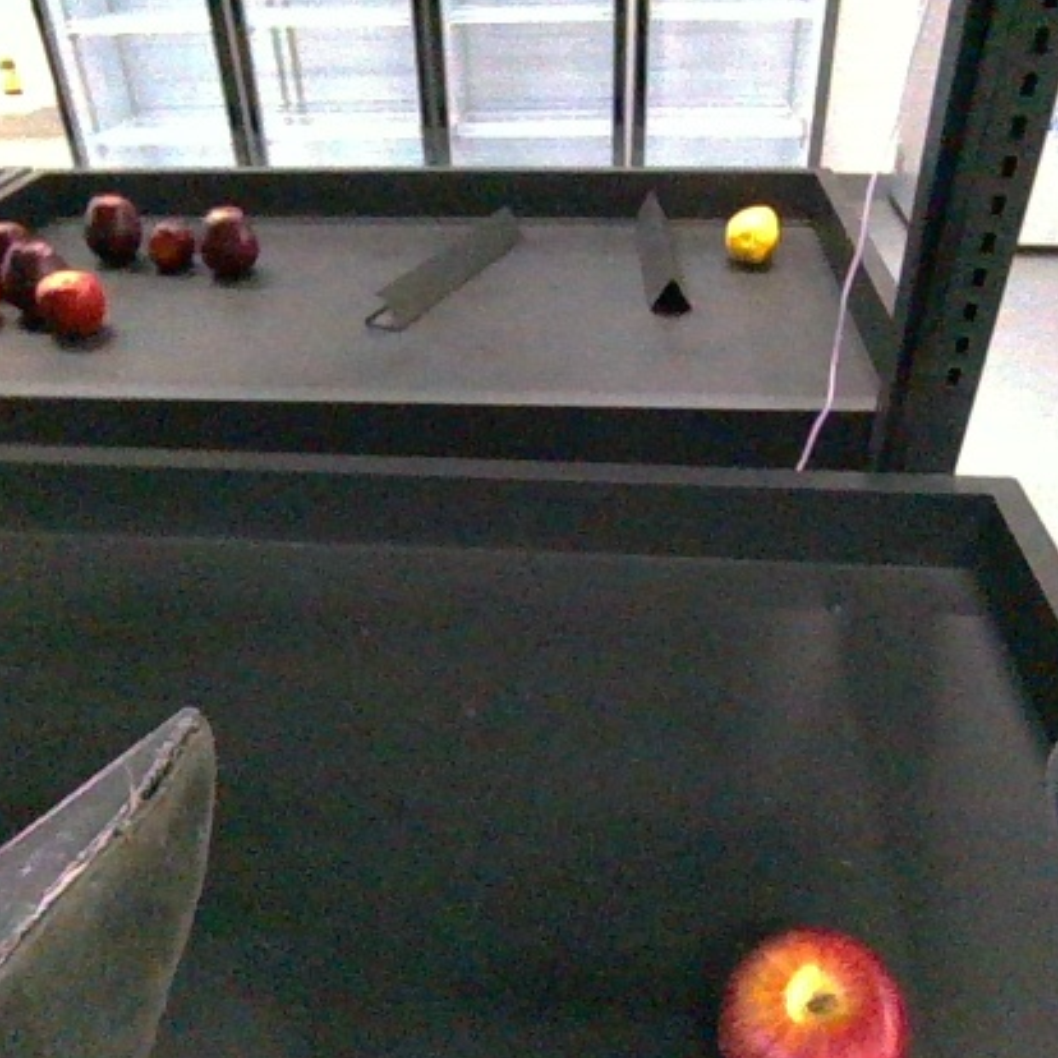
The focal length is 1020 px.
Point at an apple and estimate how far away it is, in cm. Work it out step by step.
Pixel: (811, 1026)
Opposite edges: (719, 1027), (908, 1027)
Size in pixels = 908 - 719 = 189 px
Actual size: about 7.8 cm
Distance = focal length * actual size / size in pixels = 1020 * 7.8 / 189 = 42.1 cm
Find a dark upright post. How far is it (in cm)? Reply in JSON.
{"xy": [982, 182], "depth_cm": 65.4}
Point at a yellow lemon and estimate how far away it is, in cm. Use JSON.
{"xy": [752, 231], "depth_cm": 132.2}
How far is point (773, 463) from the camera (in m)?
0.88
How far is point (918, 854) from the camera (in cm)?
56.8
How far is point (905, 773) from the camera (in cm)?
62.0
